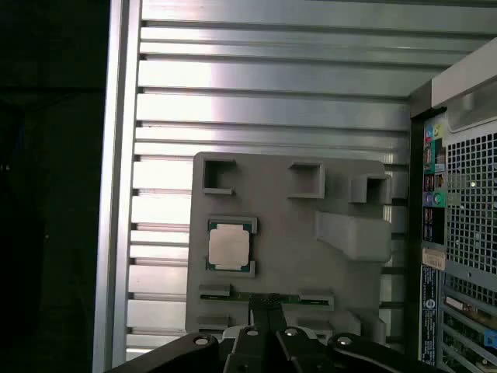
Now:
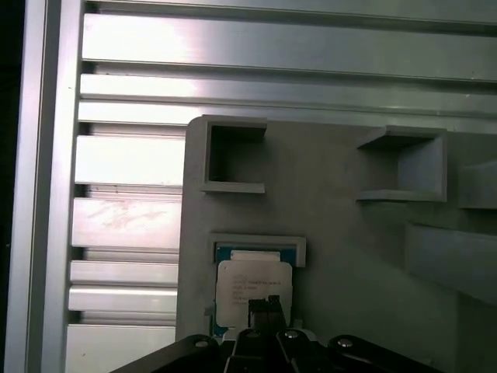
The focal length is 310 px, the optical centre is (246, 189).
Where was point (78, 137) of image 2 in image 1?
[134, 163]
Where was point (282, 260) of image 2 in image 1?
[244, 229]
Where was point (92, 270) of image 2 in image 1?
[142, 235]
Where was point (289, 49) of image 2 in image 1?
[251, 112]
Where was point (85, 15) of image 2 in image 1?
[138, 95]
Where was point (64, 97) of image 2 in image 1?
[126, 140]
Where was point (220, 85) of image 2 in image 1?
[212, 133]
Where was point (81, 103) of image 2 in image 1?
[135, 143]
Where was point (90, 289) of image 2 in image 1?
[141, 246]
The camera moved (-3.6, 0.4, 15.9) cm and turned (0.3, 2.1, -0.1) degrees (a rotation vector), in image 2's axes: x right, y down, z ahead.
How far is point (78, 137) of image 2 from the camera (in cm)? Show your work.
Match in image 1: (134, 163)
Lens distortion: small
Corrected for the turn = (134, 163) rotated by (-0.3, -2.1, 0.1) degrees = (121, 164)
Parallax in x = 121 - 78 = 43 px
Pixels from centre = 121 - 246 = -125 px
Depth = (focal length * move right - pixels from centre * move ahead) / parallax = (310 * (-3.6) - (-125) * 15.9) / 43 = (-1116 - (-1987.5)) / 43 = 871.5 / 43 = 20.3 cm
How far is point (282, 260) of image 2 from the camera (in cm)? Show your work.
Match in image 1: (244, 229)
Lens distortion: small
Corrected for the turn = (244, 229) rotated by (-0.3, -2.1, 0.1) degrees = (233, 231)
Parallax in x = 233 - 282 = -49 px
Pixels from centre = 233 - 246 = -13 px
Depth = (focal length * move right - pixels from centre * move ahead) / parallax = (310 * (-3.6) - (-13) * 15.9) / (-49) = (-1116 - (-206.7)) / (-49) = -909.3 / (-49) = 18.6 cm
